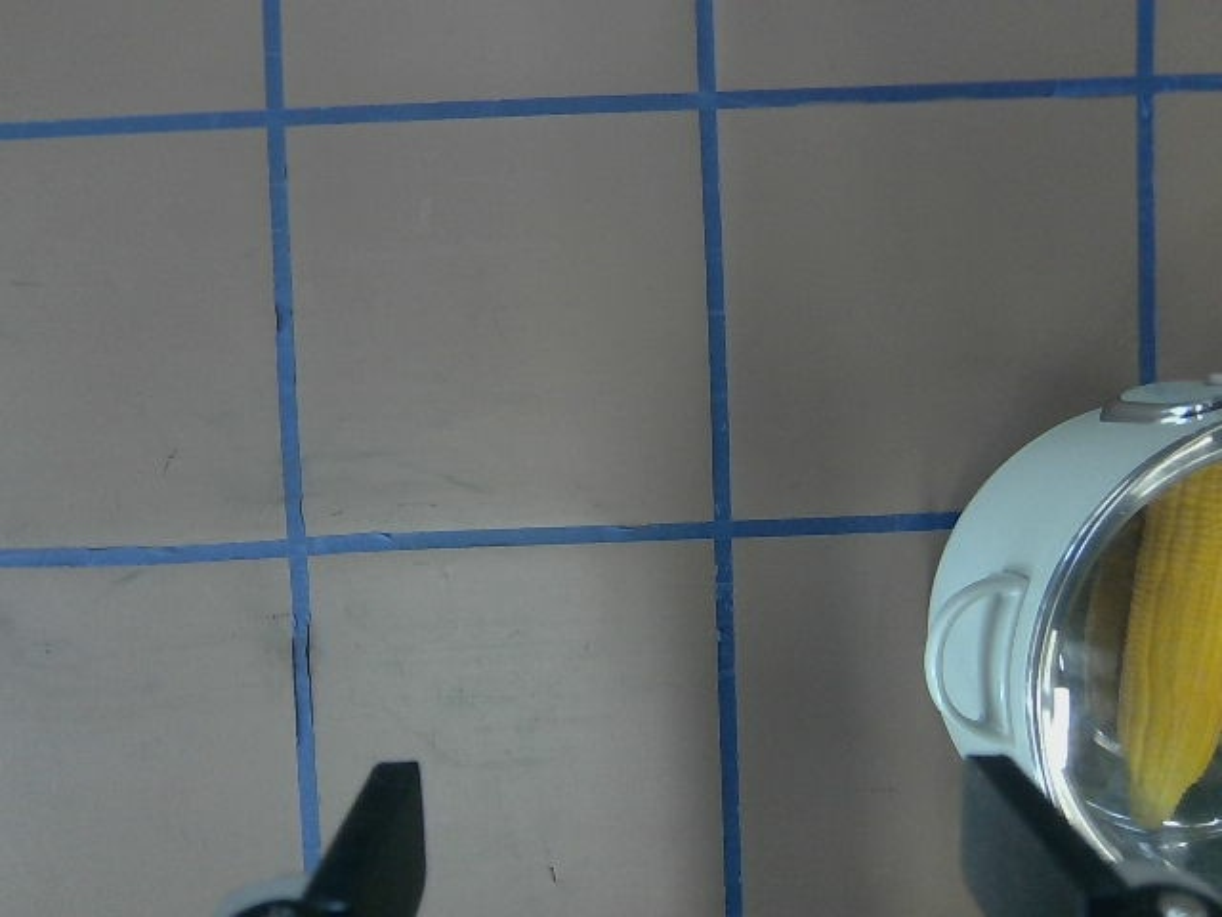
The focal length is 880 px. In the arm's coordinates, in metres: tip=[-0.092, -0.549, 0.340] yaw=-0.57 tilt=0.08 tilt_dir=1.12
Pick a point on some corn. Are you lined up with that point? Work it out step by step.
Corn: pixel (1169, 715)
Going straight down, the gripper lands at: (645, 548)
Error right in the image ~ 0.251 m
Error up in the image ~ -0.076 m
Image right, in the arm's axes = (cos(yaw), sin(yaw)) = (cos(-0.57), sin(-0.57)) = (0.842, -0.540)
Image up, in the arm's axes = (-sin(yaw), cos(yaw)) = (0.540, 0.842)
Move = error right * image right + error up * image up = 0.251 * (0.842, -0.540) + (-0.076) * (0.540, 0.842) = (0.170, -0.200) m
New position = tip + move = (-0.092, -0.549) + (0.170, -0.200) = (0.078, -0.749) m
Length of the move = sqrt(0.170**2 + (-0.200)**2) = 0.262 m
Lined up (within 0.02 m)? 0.262 >= 0.02, so no
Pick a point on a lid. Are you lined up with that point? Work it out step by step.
Lid: pixel (1127, 650)
Going straight down, the gripper lands at: (645, 548)
Error right in the image ~ 0.238 m
Error up in the image ~ -0.047 m
Image right, in the arm's axes = (cos(yaw), sin(yaw)) = (cos(-0.57), sin(-0.57)) = (0.842, -0.540)
Image up, in the arm's axes = (-sin(yaw), cos(yaw)) = (0.540, 0.842)
Move = error right * image right + error up * image up = 0.238 * (0.842, -0.540) + (-0.047) * (0.540, 0.842) = (0.175, -0.168) m
New position = tip + move = (-0.092, -0.549) + (0.175, -0.168) = (0.083, -0.717) m
Length of the move = sqrt(0.175**2 + (-0.168)**2) = 0.243 m
Lined up (within 0.02 m)? 0.243 >= 0.02, so no
